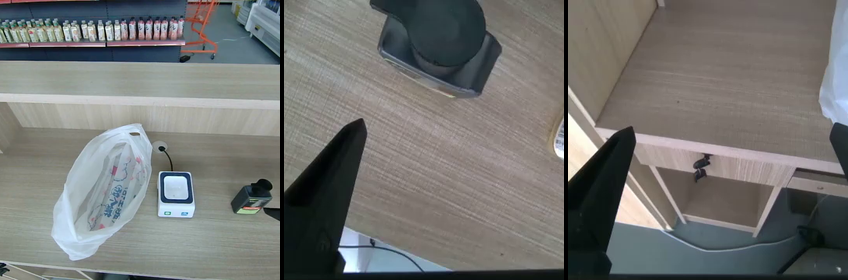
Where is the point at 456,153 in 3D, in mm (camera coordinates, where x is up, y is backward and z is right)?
(-13, -242, 31)

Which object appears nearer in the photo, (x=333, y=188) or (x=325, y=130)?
(x=333, y=188)

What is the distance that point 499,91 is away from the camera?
0.236 metres

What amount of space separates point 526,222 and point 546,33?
18.7 cm

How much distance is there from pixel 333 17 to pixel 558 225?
295 millimetres

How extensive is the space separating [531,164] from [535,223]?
0.206 ft

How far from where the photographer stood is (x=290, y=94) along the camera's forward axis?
0.234m

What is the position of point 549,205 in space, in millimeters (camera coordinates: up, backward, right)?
(-67, -252, 129)

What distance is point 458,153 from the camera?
242mm

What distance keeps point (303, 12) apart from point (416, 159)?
0.159 meters

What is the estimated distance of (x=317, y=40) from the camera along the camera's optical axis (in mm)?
228

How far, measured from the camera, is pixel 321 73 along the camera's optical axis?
0.760ft

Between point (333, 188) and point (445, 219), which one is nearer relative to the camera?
point (333, 188)

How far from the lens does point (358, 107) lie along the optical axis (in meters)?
0.236

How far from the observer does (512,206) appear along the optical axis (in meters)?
0.251

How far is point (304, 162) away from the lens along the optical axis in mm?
242

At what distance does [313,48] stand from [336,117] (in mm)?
62

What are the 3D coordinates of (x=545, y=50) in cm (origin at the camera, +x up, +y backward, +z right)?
(8.4, -23.1, 11.5)

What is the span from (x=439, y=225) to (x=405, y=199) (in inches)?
1.72

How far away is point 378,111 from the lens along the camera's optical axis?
0.236 m
